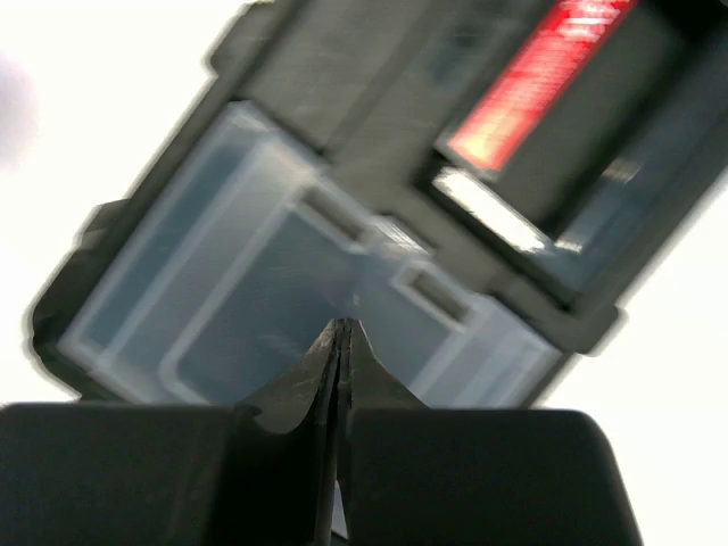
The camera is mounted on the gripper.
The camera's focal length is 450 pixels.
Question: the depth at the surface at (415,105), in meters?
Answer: Roughly 0.144m

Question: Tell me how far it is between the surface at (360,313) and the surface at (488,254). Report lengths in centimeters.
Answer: Roughly 4.9cm

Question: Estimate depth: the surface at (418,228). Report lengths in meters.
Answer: Roughly 0.151m

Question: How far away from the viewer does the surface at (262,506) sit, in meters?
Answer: Roughly 0.045m

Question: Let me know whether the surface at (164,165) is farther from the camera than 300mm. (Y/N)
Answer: N

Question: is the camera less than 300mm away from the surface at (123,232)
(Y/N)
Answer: Y

